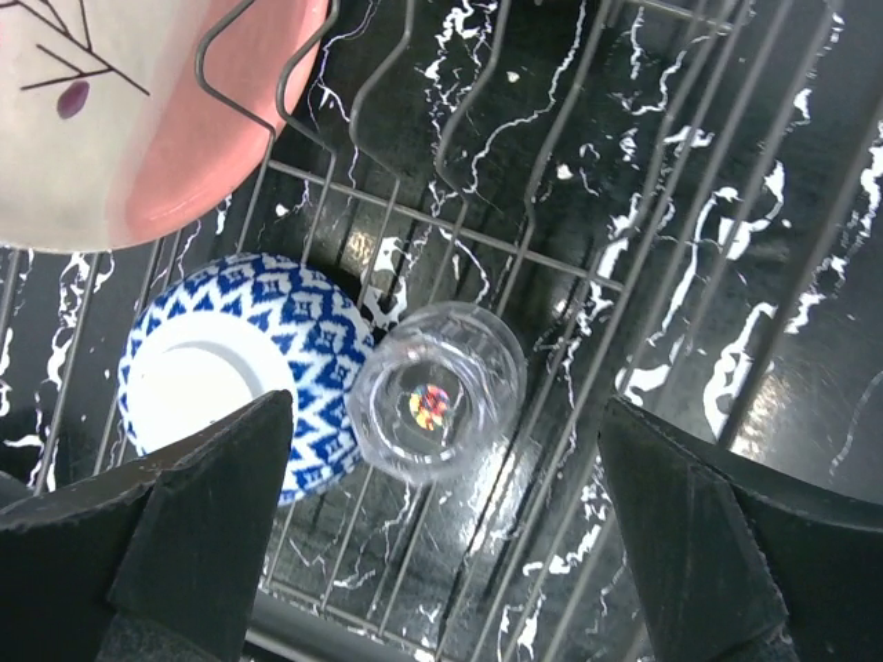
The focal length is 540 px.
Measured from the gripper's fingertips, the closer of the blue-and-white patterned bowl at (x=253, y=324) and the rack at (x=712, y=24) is the blue-and-white patterned bowl.
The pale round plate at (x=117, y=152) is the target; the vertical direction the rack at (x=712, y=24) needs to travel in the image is down.
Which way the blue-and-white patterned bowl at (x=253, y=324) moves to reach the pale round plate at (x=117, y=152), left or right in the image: left.
